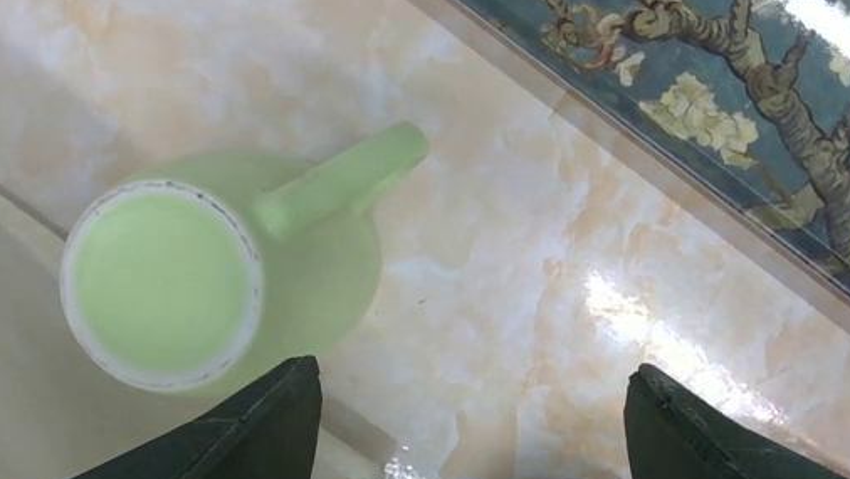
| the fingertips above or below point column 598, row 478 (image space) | above |
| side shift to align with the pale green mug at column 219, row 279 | 6.5 centimeters left |
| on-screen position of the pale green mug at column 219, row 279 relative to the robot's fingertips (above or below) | above |
